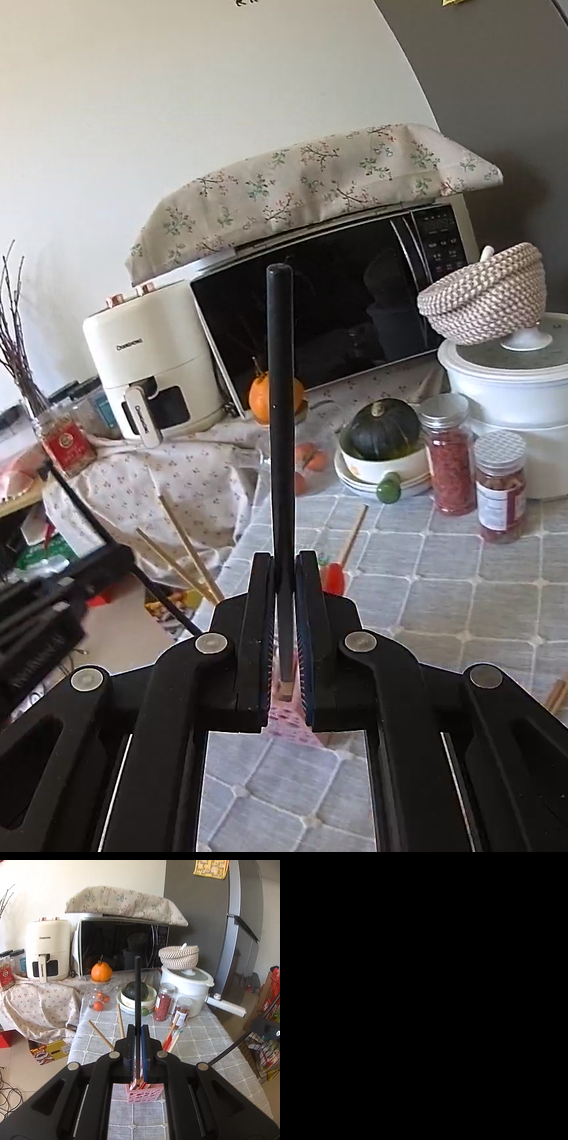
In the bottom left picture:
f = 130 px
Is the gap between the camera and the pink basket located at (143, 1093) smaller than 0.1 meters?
no
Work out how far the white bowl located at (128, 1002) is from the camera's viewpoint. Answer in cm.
Its depth is about 50.2 centimeters.
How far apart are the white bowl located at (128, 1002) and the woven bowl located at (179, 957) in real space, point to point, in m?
~0.257 meters
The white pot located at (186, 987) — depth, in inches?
Its depth is about 18.2 inches.
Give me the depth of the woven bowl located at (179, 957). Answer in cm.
I'd say 46.0 centimeters.
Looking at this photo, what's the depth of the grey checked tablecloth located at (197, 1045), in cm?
Close to 42.1 centimeters.
